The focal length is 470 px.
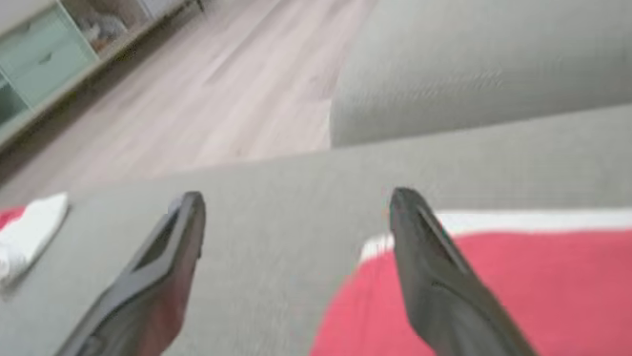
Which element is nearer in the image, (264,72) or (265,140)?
(265,140)

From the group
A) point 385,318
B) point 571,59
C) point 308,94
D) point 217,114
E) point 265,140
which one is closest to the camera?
point 385,318

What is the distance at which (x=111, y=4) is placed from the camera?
2.595 meters

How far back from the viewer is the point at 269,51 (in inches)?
72.22

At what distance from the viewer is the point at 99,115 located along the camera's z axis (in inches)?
81.83

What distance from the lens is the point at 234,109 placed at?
4.983 ft

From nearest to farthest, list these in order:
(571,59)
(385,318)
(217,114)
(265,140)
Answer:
(385,318) → (571,59) → (265,140) → (217,114)

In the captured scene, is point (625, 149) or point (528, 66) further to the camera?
point (528, 66)

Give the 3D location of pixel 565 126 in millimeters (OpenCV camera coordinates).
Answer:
(149, -31, 288)

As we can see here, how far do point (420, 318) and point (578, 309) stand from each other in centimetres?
7.6

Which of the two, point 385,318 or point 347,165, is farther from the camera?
point 347,165

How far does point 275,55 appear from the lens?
5.745ft

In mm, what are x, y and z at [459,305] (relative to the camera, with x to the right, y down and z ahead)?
(23, 20, 77)

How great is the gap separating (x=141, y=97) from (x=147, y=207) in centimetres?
178.5

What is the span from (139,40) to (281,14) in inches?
53.91

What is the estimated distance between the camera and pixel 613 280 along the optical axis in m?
0.140

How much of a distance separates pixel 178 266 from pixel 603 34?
43.0 centimetres

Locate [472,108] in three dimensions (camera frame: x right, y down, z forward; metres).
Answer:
(0.147, -0.066, 0.449)

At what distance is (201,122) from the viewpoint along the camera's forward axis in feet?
5.069

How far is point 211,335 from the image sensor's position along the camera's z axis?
0.811ft

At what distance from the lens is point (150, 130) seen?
66.44 inches

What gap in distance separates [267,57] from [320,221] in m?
1.569
